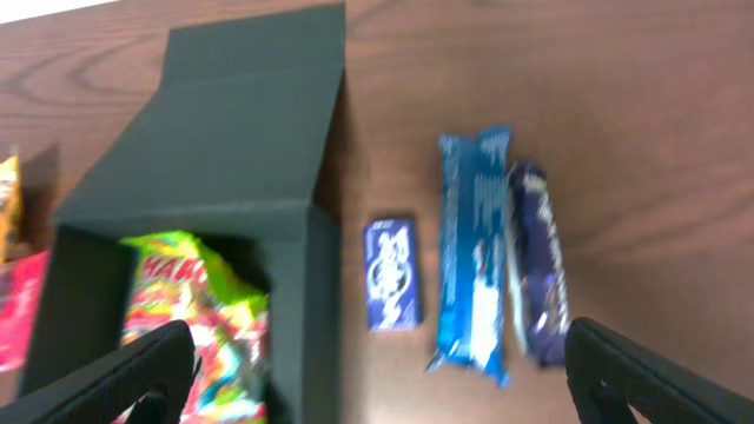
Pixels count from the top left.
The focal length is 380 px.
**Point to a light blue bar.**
(478, 259)

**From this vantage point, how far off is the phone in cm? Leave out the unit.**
Phone not found

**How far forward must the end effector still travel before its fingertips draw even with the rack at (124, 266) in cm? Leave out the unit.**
Rack not visible

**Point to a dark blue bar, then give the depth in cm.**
(538, 265), 26.5 cm

